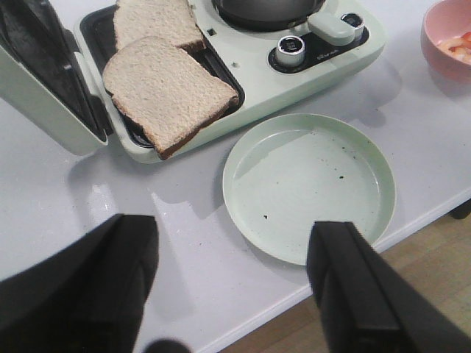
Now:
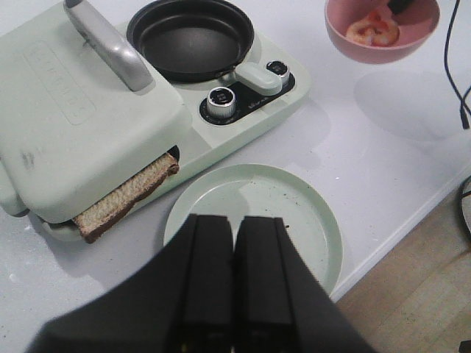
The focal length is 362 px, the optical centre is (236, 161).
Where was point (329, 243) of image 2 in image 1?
[382, 197]
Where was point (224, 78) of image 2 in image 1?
[296, 28]
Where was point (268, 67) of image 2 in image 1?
[342, 18]
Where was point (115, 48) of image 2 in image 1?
out of view
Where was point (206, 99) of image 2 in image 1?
[276, 48]
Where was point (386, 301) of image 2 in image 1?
[443, 285]
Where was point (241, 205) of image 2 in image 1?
[298, 153]
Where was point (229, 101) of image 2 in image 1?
[298, 50]
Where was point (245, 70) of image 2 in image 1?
[318, 20]
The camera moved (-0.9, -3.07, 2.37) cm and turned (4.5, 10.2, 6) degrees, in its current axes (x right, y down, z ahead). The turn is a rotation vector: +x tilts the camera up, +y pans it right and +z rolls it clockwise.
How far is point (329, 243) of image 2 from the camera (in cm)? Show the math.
Match in image 1: (382, 197)
Lens distortion: small
With the camera's turn undone = (382, 197) rotated by (-4.5, -10.2, -6) degrees = (317, 212)
Parallax in y = 212 − 243 = -31 px
Pixels from centre = 212 − 161 = 51 px
Depth = (focal length × move down − pixels from centre × move ahead) ÷ parallax = (362 × (-3.07) − 51 × 2.37) ÷ (-31) = (-1111.34 − 120.87) ÷ (-31) = -1232.21 ÷ (-31) = 39.7 cm
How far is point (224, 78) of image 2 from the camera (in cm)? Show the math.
Match in image 1: (296, 28)
Lens distortion: small
With the camera's turn undone = (296, 28) rotated by (-4.5, -10.2, -6) degrees = (218, 59)
Parallax in y = 59 − 78 = -19 px
Pixels from centre = 59 − 161 = -102 px
Depth = (focal length × move down − pixels from centre × move ahead) ÷ parallax = (362 × (-3.07) − (-102) × 2.37) ÷ (-19) = (-1111.34 − (-241.74)) ÷ (-19) = -869.6 ÷ (-19) = 45.8 cm
